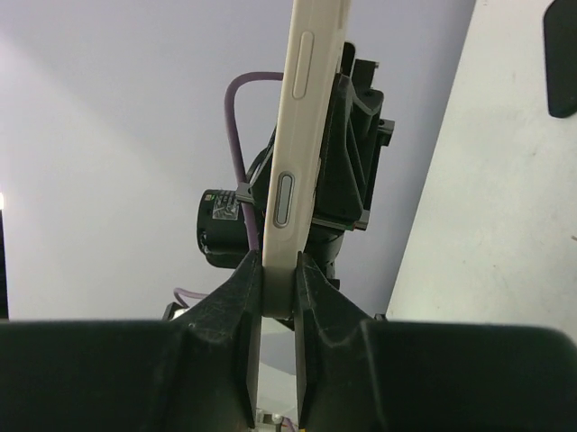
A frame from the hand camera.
Q1. how far past the spot at pixel (551, 187) is the spot at pixel (37, 76), depth-wise
Answer in cm.
A1. 33.7 cm

Q2. Guess how far the spot at pixel (22, 71) is from the lens. Answer in cm.
A2. 71.2 cm

Q3. What distance separates the spot at pixel (431, 201) from the camera in cm?
A3. 67.1 cm

Q4. Tell me the distance from the viewpoint to the spot at pixel (534, 297). Answer in cm.
A4. 37.5 cm

Q5. Depth estimate for the spot at pixel (52, 69), please. Answer in cm.
A5. 71.0 cm

